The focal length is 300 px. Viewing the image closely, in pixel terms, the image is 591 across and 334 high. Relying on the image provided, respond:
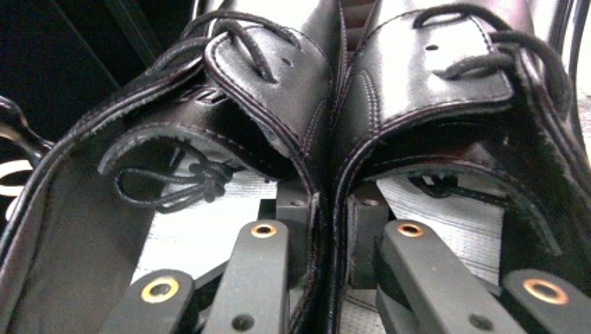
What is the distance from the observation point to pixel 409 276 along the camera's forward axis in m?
0.06

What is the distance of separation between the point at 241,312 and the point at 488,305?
1.65 inches

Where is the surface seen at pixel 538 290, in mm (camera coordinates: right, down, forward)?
(46, 23, 57)

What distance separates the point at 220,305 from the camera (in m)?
0.05

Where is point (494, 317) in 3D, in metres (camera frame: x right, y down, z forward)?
(0.033, 0.025, 0.049)

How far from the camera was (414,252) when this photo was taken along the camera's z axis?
0.215 feet

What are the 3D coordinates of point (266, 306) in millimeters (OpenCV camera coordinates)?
(-5, 24, 52)

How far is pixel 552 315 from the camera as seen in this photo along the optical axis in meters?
0.05

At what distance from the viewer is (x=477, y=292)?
0.05 metres

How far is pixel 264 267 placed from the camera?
0.06m

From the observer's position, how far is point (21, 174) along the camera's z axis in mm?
329

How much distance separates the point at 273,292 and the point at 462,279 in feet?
0.12

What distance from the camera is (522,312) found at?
5.3 cm

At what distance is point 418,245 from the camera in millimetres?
68

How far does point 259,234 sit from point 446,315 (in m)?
0.04

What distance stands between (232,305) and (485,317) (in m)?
0.04
